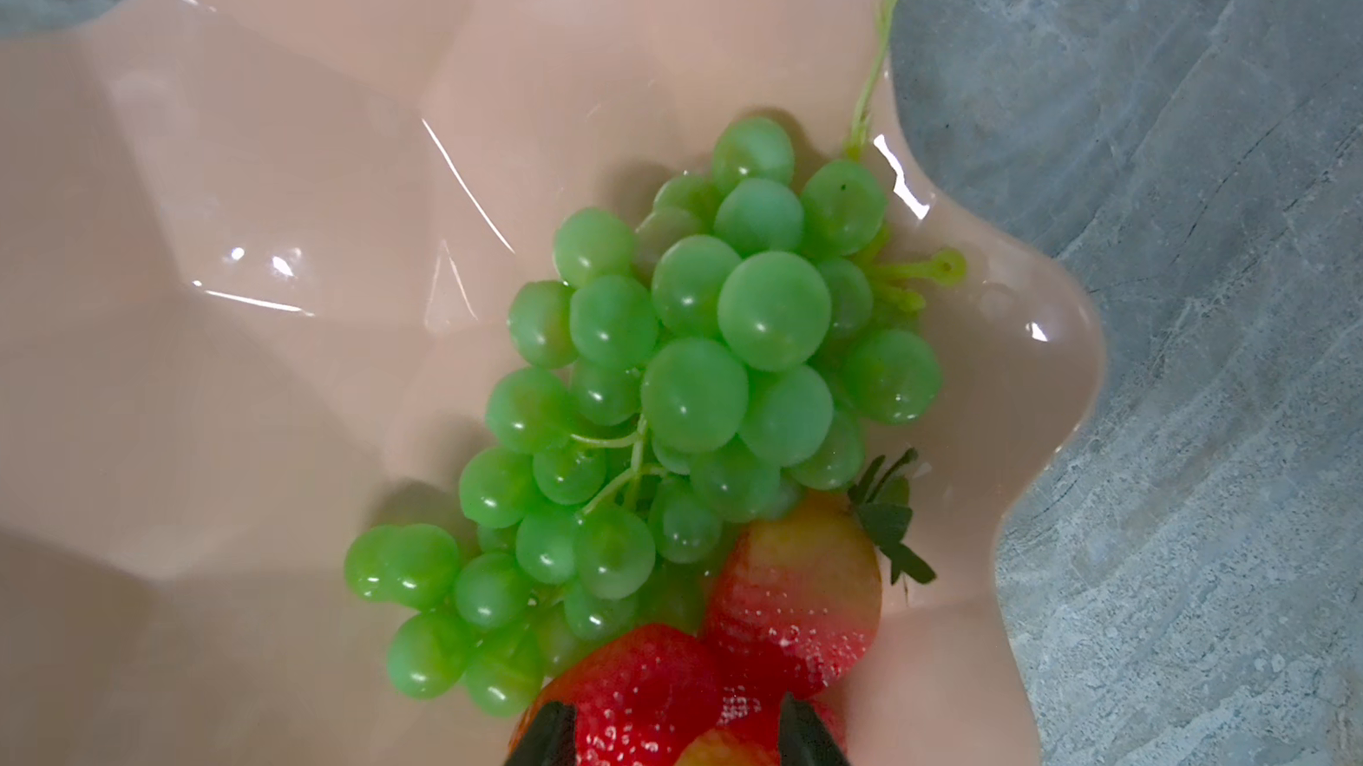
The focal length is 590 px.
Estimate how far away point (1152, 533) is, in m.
0.204
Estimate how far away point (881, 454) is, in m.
0.133
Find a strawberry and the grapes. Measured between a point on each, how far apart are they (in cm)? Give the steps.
Strawberry: pixel (627, 743), depth: about 12.4 cm
Grapes: pixel (672, 390), depth: about 9.7 cm
Gap in the image plane: about 7.0 cm
Depth gap = 12.4 - 9.7 = 2.7 cm
Distance = sqrt(gap in the image plane^2 + depth gap^2) = sqrt(7.0^2 + 2.7^2) = 7.5 cm
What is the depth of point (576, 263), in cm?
12.5
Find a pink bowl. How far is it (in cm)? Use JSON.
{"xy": [176, 292], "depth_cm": 13.6}
